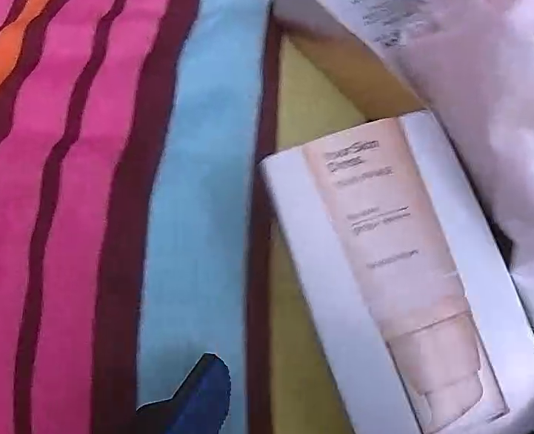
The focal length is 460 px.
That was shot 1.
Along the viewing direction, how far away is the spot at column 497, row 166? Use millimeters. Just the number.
91
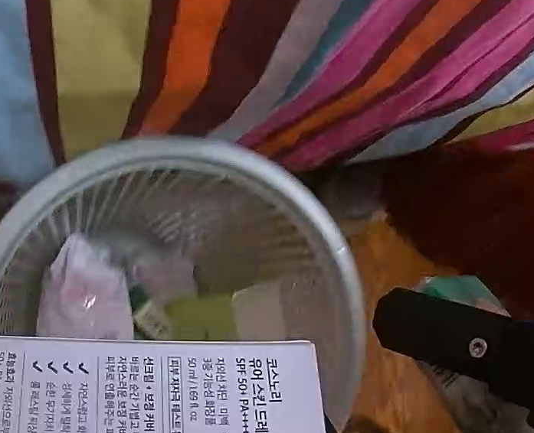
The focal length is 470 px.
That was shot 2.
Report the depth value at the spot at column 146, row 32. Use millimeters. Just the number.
141
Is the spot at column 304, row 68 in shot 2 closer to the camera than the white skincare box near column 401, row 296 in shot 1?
No.
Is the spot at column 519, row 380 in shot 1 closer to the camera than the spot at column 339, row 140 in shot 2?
Yes.
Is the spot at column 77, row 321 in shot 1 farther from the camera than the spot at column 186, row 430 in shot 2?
Yes.
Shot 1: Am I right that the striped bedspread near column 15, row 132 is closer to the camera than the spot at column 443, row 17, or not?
No.
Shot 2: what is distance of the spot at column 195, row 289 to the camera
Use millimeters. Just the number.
467
